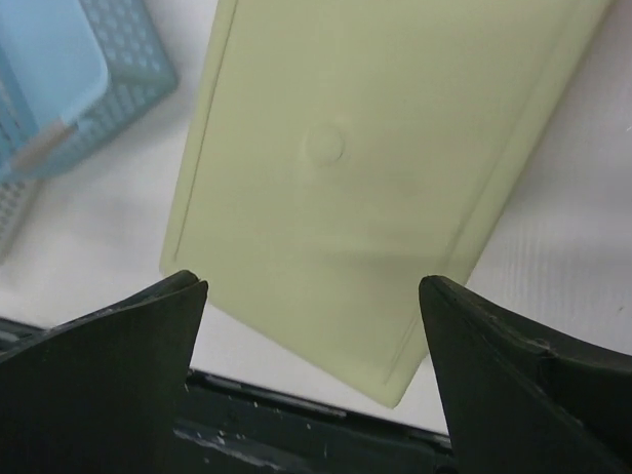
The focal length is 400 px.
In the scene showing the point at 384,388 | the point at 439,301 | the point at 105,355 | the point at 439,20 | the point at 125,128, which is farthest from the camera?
the point at 125,128

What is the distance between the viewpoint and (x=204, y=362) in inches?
16.02

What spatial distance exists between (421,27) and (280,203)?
0.120 m

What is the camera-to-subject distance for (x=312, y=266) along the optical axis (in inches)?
9.58

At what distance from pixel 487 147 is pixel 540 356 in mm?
141

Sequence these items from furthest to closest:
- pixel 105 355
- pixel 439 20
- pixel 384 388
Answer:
pixel 384 388 → pixel 439 20 → pixel 105 355

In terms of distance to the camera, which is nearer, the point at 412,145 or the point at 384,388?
the point at 412,145

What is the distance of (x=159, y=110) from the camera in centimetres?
36.3

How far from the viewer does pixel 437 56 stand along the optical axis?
19.2 cm

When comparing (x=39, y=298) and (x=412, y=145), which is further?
(x=39, y=298)

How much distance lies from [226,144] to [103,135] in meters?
0.178

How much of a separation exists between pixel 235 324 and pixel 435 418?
0.192 m

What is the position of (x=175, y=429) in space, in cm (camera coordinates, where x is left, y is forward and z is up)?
(15.2, 43.8, -20.9)

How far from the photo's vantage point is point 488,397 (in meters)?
0.093

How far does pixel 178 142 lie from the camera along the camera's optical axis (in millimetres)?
362

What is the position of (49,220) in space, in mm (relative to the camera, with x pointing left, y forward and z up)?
(303, 454, 19)

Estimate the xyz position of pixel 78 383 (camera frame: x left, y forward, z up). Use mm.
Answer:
(41, 69, -25)

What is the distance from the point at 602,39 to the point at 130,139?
377 millimetres

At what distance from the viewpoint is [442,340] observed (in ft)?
0.406

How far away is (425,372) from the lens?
1.040 feet

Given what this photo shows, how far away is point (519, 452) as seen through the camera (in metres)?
0.081

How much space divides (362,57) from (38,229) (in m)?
0.442

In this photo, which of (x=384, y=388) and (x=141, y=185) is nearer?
(x=384, y=388)
